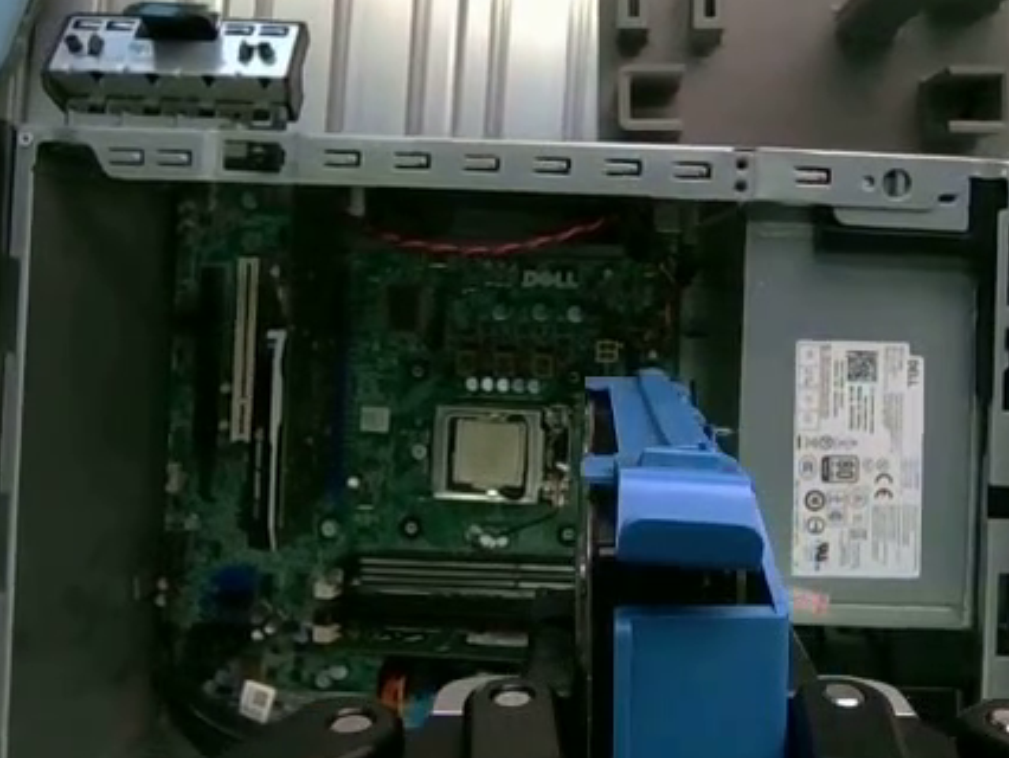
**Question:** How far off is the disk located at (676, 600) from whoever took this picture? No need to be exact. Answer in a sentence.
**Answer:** In camera coordinates, the disk located at (676, 600) has a depth of 12cm.

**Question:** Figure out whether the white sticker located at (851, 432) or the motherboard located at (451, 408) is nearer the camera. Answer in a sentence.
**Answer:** Of the motherboard located at (451, 408) and the white sticker located at (851, 432), the lower depth value goes to the white sticker.

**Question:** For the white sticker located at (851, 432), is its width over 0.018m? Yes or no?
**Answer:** yes

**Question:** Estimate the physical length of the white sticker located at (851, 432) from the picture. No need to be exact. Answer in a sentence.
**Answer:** The estimate for the length of the white sticker located at (851, 432) is 8cm.

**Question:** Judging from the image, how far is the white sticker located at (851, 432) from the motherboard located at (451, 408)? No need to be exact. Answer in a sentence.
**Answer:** The straight-line distance between the white sticker located at (851, 432) and the motherboard located at (451, 408) is 20cm.

